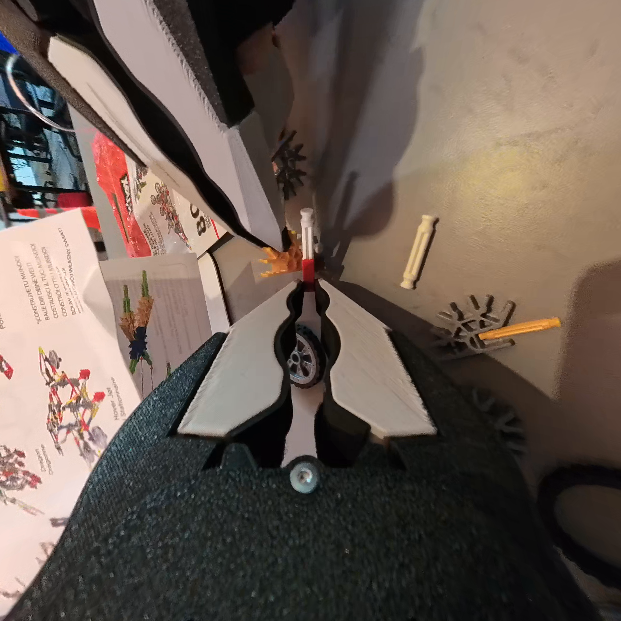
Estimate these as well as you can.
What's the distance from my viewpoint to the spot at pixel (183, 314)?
0.174 metres
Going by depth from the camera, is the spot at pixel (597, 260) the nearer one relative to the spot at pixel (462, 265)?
yes
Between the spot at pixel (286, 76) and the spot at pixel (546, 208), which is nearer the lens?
the spot at pixel (546, 208)
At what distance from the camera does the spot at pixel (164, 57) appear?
0.070 metres
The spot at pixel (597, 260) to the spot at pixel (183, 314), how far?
0.200 metres
